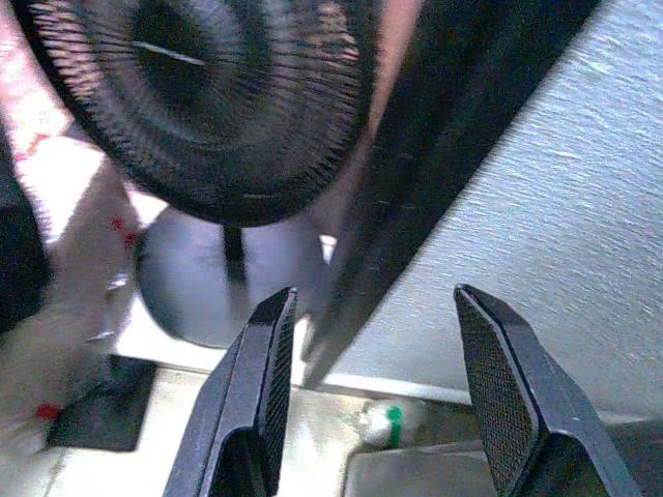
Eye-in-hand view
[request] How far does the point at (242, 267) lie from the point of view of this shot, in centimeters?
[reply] 76.5 cm
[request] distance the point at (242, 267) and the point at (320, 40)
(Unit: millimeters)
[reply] 514 mm
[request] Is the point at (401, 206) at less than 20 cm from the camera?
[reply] no
